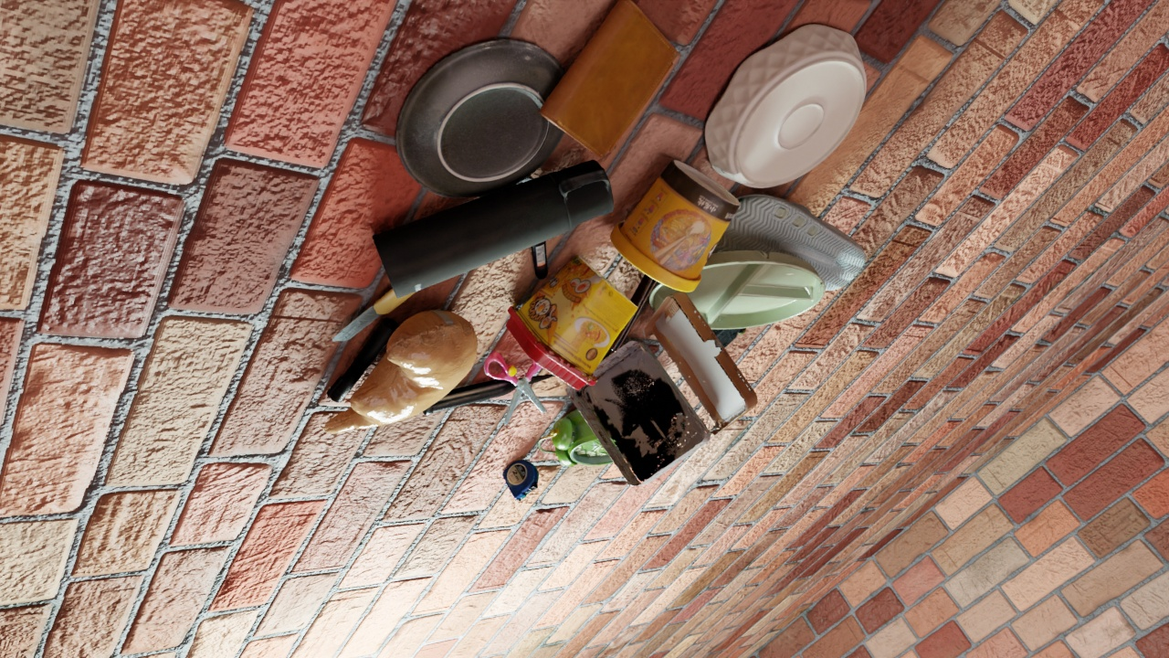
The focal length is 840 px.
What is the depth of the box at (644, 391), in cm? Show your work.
Edges: (594, 434), (721, 344)
True size parallel to the image plane ≈ 21.2 cm
Size in the image = √((721 - 594)² + (434 - 344)²) = 156 px
Depth = focal length · true size / size in the image = 840 · 21.2 / 156 = 114.2 cm
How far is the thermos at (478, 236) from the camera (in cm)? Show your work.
Edges: (383, 267), (610, 184)
True size parallel to the image plane ≈ 24.5 cm
Size in the image = √((610 - 383)² + (267 - 184)²) = 242 px
Depth = focal length · true size / size in the image = 840 · 24.5 / 242 = 85.0 cm
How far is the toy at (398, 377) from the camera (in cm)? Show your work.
Edges: (446, 310), (357, 429)
True size parallel to the image plane ≈ 17.4 cm
Size in the image = √((446 - 357)² + (429 - 310)²) = 149 px
Depth = focal length · true size / size in the image = 840 · 17.4 / 149 = 98.1 cm
